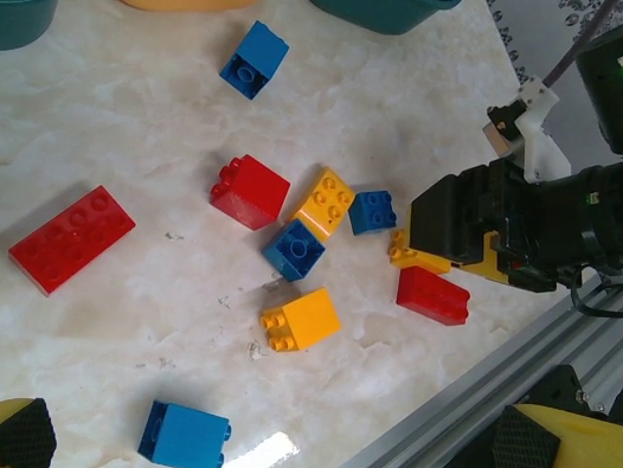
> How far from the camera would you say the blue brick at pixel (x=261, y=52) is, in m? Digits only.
0.339
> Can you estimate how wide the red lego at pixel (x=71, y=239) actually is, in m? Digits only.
0.031
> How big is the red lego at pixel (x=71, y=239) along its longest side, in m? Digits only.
0.062
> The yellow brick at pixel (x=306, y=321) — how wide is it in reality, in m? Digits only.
0.031
